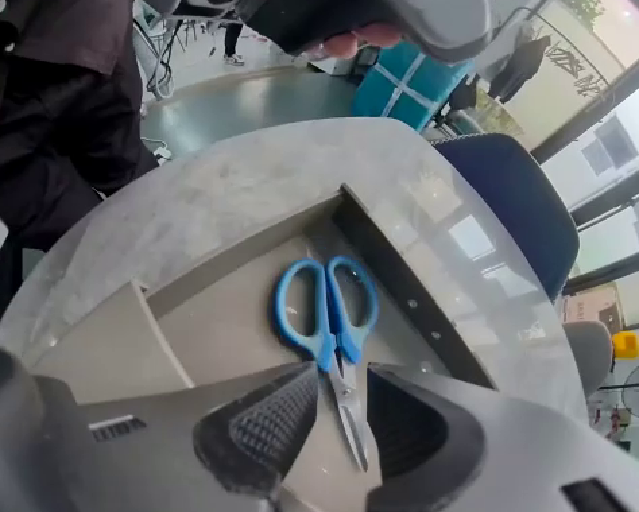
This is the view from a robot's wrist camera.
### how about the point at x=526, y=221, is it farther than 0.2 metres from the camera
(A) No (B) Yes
B

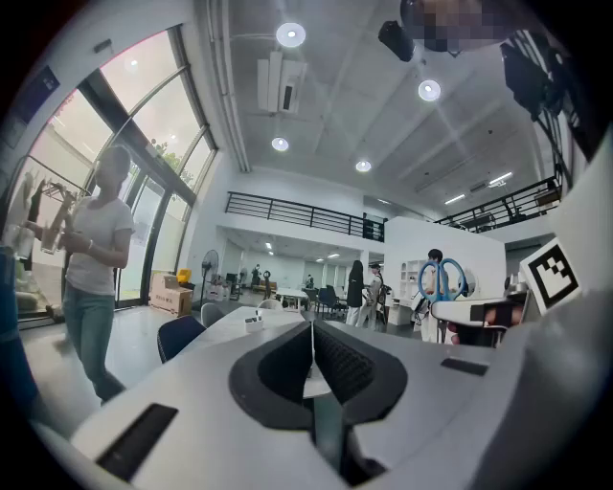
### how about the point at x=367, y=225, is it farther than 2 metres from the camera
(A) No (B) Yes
B

